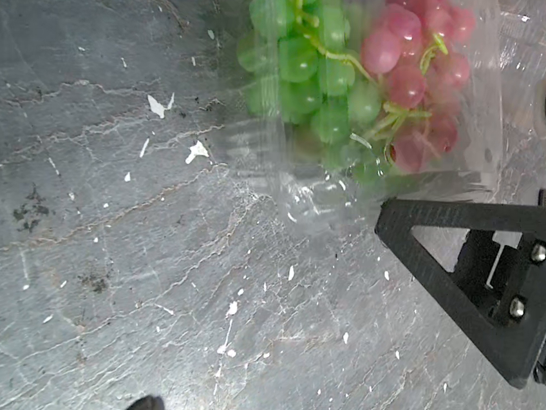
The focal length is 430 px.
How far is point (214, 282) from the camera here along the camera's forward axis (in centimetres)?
21.4

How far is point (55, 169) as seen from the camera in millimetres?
177

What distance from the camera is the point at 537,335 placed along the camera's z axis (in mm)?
144

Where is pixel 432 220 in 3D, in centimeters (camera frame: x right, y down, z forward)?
(6.6, 0.6, 16.8)

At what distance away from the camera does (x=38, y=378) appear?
178 millimetres

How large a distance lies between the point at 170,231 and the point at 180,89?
0.058m

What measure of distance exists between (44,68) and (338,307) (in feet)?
0.594

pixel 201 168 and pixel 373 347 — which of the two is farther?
pixel 373 347

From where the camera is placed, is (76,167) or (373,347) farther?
(373,347)

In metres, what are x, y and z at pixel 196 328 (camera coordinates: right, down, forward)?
(-0.031, 0.051, 0.210)

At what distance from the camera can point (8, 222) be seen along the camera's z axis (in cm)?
17.0

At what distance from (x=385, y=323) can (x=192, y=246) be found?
15.1 cm

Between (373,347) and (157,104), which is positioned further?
(373,347)

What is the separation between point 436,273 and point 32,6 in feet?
0.564

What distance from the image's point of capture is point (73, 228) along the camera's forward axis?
181mm

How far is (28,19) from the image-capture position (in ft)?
0.558

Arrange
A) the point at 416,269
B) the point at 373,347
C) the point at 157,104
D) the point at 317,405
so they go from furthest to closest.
1. the point at 373,347
2. the point at 317,405
3. the point at 157,104
4. the point at 416,269

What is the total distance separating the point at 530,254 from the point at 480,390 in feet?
0.944

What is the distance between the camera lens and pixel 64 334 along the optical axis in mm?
181

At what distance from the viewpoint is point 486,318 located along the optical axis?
15.5cm

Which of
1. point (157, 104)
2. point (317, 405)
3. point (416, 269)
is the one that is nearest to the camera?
point (416, 269)

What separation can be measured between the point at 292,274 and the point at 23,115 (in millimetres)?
134

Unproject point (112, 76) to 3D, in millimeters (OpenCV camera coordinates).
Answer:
(-59, -47, 186)
